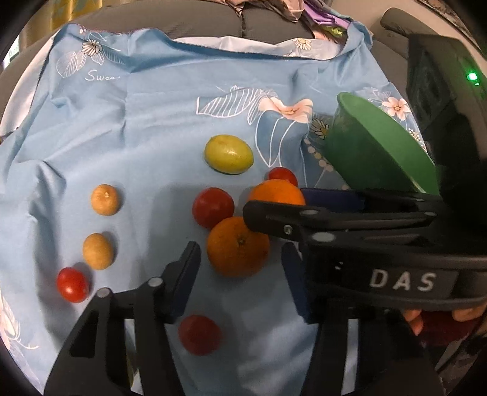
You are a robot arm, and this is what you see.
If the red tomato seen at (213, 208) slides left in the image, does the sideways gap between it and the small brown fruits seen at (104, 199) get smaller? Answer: Yes.
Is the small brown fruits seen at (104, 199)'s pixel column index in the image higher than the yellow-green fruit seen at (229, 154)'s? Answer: No.
